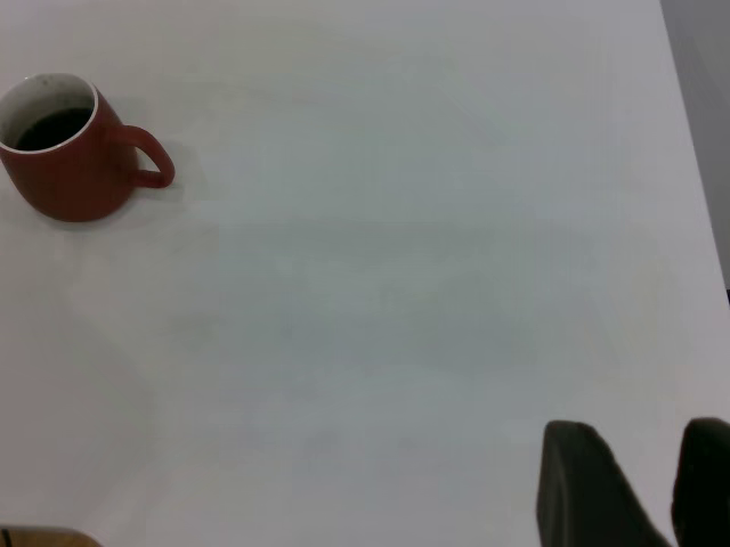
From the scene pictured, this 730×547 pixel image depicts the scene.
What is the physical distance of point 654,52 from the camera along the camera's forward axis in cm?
65.8

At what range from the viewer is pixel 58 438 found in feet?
1.595

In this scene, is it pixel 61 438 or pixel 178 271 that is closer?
pixel 61 438

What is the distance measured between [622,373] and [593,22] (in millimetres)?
365

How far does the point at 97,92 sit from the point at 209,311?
181 millimetres

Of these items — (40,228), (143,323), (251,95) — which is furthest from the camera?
(251,95)

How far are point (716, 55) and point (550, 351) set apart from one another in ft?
1.600

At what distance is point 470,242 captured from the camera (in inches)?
22.02

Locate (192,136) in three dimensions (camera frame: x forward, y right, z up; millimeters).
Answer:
(617, -148, 127)

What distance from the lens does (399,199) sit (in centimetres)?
58.0

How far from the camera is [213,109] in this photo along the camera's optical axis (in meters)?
0.632

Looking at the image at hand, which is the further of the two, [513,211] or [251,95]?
[251,95]

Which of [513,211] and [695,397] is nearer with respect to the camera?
[695,397]

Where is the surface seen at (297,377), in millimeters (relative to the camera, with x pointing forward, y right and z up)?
(505, -45, -72)

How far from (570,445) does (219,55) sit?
62.6 cm

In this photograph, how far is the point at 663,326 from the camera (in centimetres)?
52.1

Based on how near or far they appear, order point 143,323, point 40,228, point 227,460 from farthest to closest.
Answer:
point 40,228 → point 143,323 → point 227,460

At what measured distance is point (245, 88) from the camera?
0.644 meters

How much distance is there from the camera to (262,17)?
0.689m

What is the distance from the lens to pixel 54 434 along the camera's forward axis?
0.488 metres

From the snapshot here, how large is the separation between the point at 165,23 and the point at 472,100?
311mm

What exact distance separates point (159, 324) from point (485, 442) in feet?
0.839

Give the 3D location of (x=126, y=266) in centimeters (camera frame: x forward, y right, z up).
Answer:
(55.3, -18.5, 1.1)
